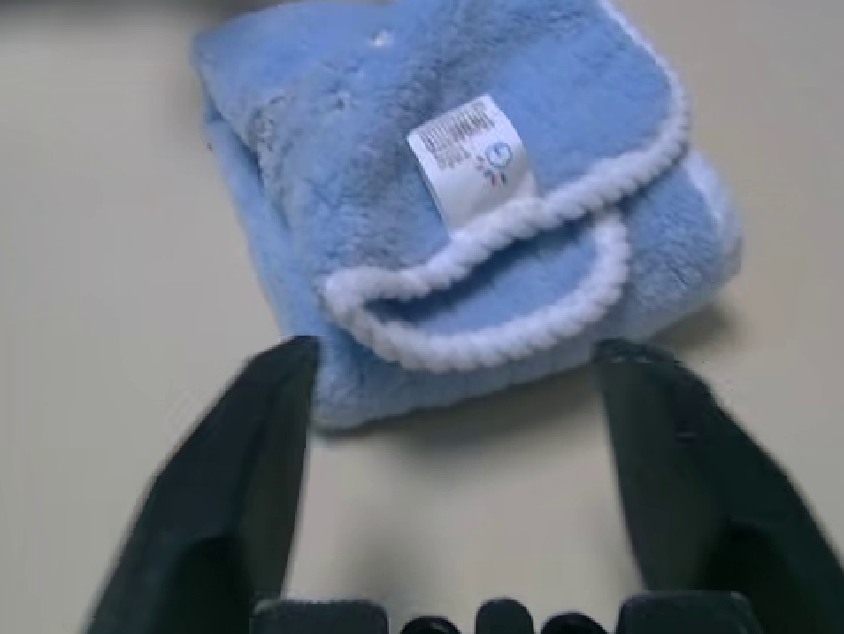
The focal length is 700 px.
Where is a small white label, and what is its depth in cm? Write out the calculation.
Position in the image: (466, 158)
Edge pixels: (427, 183), (520, 139)
Size in pixels = √((520 - 427)² + (183 - 139)²) = 103 px
Physical size ≈ 2.6 cm
Distance = focal length · physical size / size in pixels = 700 · 2.6 / 103 = 17.7 cm
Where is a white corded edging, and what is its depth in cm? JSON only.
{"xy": [503, 344], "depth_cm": 15.5}
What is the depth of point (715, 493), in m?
0.081
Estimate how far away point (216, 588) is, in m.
0.079
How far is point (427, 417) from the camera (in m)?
0.177
